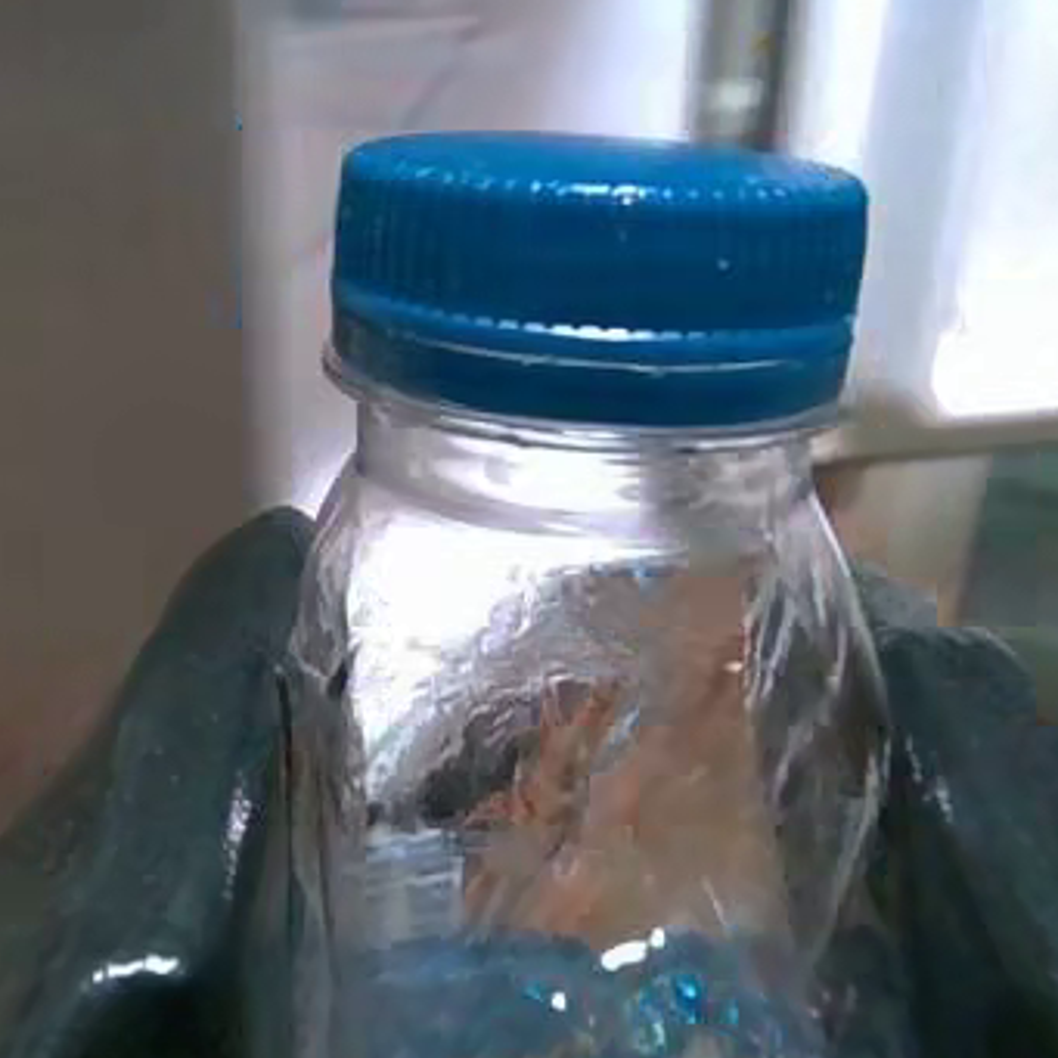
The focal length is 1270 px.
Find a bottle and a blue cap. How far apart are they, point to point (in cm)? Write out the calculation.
Bottle: pixel (643, 553), depth: about 7.3 cm
Blue cap: pixel (541, 277), depth: about 6.6 cm
Offset across the image: about 1.6 cm
Depth offset = 7.3 - 6.6 = 0.7 cm
Distance = sqrt(offset across the image^2 + depth offset^2) = sqrt(1.6^2 + 0.7^2) = 1.7 cm
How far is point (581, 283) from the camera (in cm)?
6.5
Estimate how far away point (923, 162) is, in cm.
54.2
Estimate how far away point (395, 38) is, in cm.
60.4
